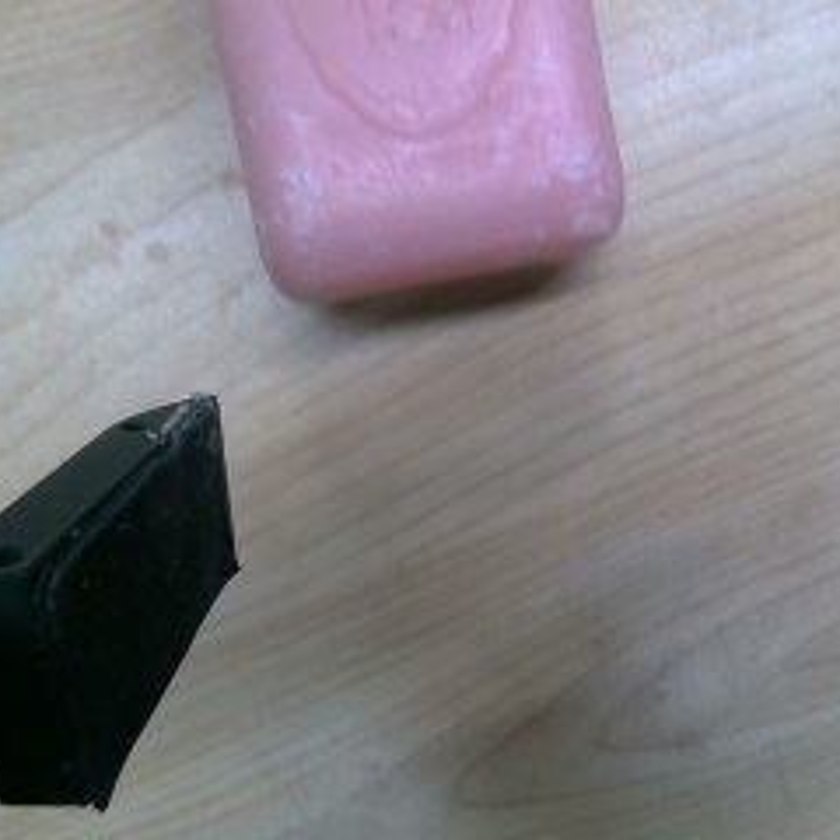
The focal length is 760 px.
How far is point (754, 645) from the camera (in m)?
0.14
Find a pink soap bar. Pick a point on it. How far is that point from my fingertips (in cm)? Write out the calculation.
Where the fingertips would meet: at (555, 471), depth ≈ 11.4 cm
Pink soap bar: at (435, 173), depth ≈ 10.2 cm
Ahead = object depth − fingertip depth = 10.2 − 11.4 = -1.2 cm
Right of the fingertips ≈ -1.7 cm
Down from the fingertips ≈ -4.1 cm
Straight-line distance = √(ahead² + right² + down²) = √((-1.2)² + (-1.7)² + (-4.1)²) = 4.6 cm
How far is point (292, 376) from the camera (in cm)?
13.2
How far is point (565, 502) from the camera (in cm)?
13.8
